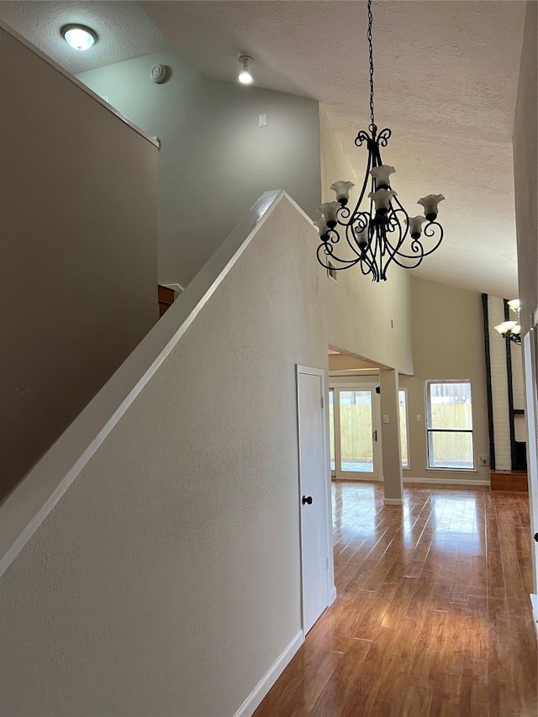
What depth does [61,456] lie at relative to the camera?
1581 millimetres

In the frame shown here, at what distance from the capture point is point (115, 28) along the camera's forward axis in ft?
16.7

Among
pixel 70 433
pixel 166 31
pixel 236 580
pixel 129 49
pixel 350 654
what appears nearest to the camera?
pixel 70 433

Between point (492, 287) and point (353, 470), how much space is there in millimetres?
4510

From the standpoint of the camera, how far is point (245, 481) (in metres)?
2.86

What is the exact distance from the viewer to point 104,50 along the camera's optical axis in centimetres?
559

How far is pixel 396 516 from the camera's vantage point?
7539 millimetres

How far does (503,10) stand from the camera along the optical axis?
104 inches

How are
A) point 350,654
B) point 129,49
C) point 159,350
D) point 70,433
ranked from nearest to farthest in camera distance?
point 70,433
point 159,350
point 350,654
point 129,49

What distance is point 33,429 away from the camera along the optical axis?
7.55 ft

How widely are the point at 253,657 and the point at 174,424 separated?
1.52 m

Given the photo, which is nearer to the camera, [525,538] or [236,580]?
[236,580]

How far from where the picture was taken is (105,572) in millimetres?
1691

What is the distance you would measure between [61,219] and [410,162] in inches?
136

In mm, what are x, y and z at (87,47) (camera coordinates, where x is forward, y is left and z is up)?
(5270, 1803, 3096)

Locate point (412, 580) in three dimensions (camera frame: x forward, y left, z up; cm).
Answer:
(486, -132, -204)

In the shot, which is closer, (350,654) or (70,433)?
(70,433)

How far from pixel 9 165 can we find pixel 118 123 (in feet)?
3.06

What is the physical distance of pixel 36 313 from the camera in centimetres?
234

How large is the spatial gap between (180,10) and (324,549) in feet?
14.4

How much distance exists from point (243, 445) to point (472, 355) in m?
8.60

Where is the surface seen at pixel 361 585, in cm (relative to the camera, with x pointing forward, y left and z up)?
(478, -84, -205)

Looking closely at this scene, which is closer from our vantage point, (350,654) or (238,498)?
(238,498)
